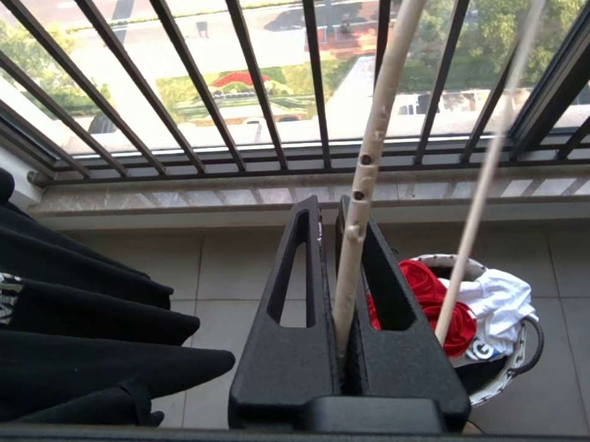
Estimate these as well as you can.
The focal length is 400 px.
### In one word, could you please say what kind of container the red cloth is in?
Basket

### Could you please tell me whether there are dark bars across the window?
Yes, there are dark bars across the window.

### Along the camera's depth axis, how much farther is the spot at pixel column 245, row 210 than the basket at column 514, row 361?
314 mm.

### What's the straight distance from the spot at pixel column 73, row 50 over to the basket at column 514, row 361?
1175 mm.

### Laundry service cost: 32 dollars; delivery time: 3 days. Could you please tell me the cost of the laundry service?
The laundry service costs 32 dollars.

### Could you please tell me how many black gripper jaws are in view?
Two jaws

